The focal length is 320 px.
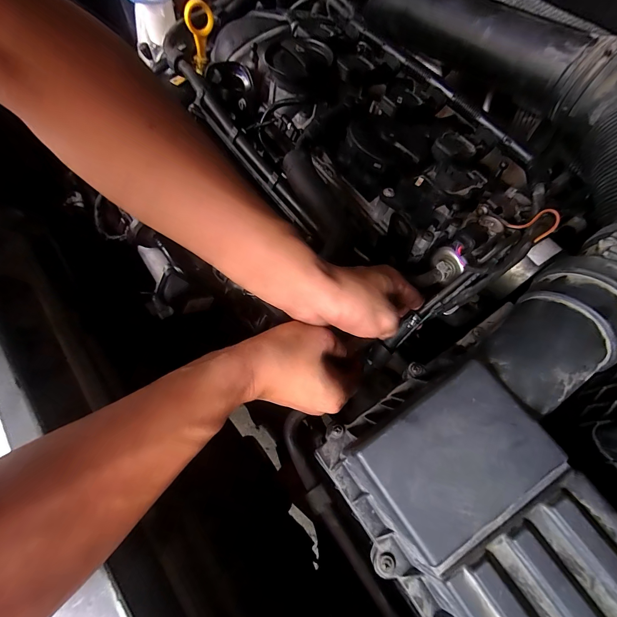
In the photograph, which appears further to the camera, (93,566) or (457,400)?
(457,400)

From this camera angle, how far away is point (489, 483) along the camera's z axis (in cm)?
19.3

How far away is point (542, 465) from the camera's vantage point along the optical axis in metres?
0.19

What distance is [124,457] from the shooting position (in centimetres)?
17.6

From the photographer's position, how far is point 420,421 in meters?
0.21

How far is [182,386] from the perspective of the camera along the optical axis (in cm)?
20.8

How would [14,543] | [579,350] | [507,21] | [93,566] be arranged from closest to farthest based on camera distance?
[14,543] → [93,566] → [579,350] → [507,21]

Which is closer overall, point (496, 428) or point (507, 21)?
point (496, 428)

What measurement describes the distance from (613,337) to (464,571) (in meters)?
0.19

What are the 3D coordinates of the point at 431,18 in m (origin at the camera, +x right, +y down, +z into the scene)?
(0.168, -0.394, 0.440)

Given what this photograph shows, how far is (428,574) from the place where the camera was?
0.20 meters

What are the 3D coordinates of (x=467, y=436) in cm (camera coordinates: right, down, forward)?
(10.5, 8.5, 20.2)

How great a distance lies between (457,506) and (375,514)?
76mm

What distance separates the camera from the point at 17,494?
154mm

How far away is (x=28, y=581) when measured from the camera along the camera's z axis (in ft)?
0.47

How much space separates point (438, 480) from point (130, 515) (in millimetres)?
183

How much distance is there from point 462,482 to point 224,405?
0.16 m

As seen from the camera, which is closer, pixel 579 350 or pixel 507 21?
pixel 579 350

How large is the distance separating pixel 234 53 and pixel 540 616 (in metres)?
0.64

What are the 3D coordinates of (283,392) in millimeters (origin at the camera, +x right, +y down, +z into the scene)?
(-19, 65, 240)

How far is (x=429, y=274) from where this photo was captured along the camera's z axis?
13.06 inches

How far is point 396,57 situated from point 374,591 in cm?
61.8

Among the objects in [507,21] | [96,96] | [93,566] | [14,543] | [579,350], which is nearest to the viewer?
[14,543]
